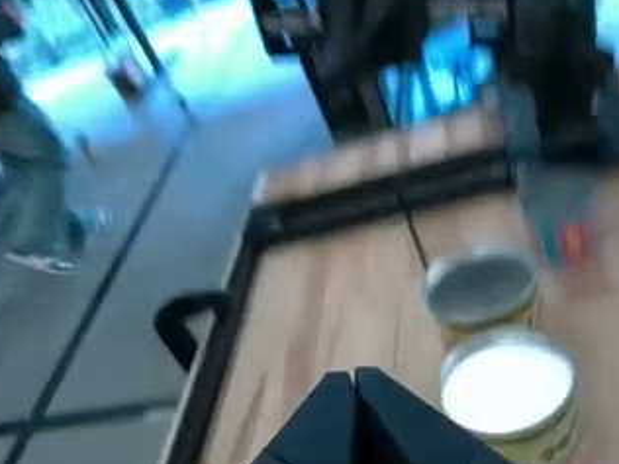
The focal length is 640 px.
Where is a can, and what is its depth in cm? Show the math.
Position in the image: (508, 374)
Endpoints: (456, 348), (585, 440)
Size in the image = √((585 - 456)² + (440 - 348)²) = 158 px
Actual size ≈ 7.8 cm
Distance = focal length · actual size / size in the image = 640 · 7.8 / 158 = 31.6 cm
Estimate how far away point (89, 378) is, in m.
2.11
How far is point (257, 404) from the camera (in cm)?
58.0
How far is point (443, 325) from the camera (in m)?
0.37
